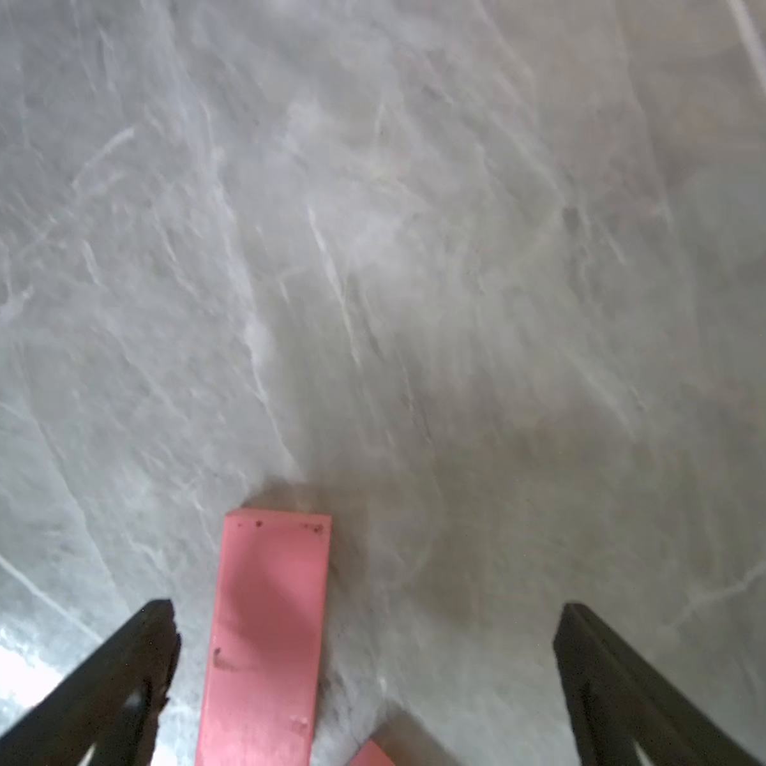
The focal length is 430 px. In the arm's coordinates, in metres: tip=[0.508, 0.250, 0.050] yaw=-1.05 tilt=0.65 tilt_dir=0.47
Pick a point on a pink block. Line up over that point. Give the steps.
Pink block: pixel (269, 637)
Where the gripper would land: (363, 588)
Gap right in the picture ≈ -0.025 m
Gap up in the picture ≈ -0.008 m
Picture right, in the arm's axes = (cos(yaw), sin(yaw)) = (cos(-1.05), sin(-1.05)) = (0.498, -0.867)
Picture up, in the arm's axes = (-sin(yaw), cos(yaw)) = (0.867, 0.498)
Move = gap right * picture right + gap up * picture up = -0.025 * (0.498, -0.867) + (-0.008) * (0.867, 0.498) = (-0.019, 0.018) m
Goal = tip + move = (0.508, 0.250) + (-0.019, 0.018) = (0.489, 0.268) m
Length of the move = sqrt((-0.019)^2 + 0.018^2) = 0.026 m
Lined up already (within 0.02 m)? 0.026 >= 0.02, so no
